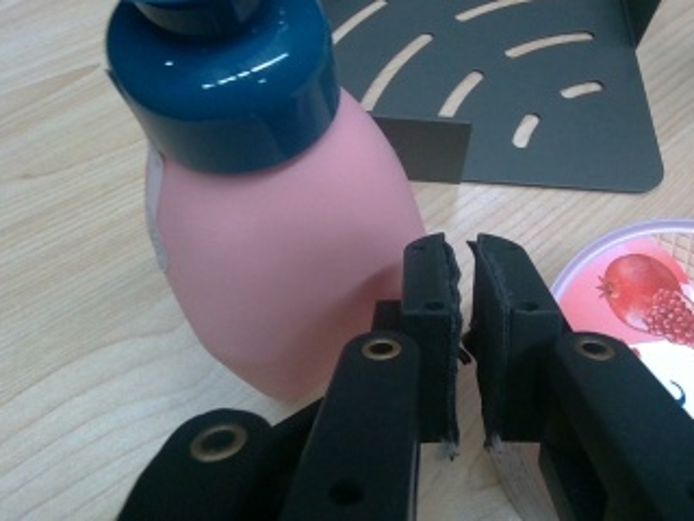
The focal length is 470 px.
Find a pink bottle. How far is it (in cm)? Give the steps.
Position in the image: (283, 213)
Opposite edges: (149, 231), (369, 117)
Size in the image = √((369 − 149)² + (231 − 117)²) = 248 px
Actual size ≈ 4.6 cm
Distance from the camera = focal length × actual size ÷ size in the image = 470 × 4.6 ÷ 248 = 8.7 cm
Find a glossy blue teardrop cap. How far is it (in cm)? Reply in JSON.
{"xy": [222, 74], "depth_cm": 7.4}
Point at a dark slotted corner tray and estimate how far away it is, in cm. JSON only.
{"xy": [590, 150], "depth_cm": 23.6}
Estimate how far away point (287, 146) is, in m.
0.072
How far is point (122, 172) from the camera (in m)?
0.222
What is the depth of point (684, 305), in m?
0.125
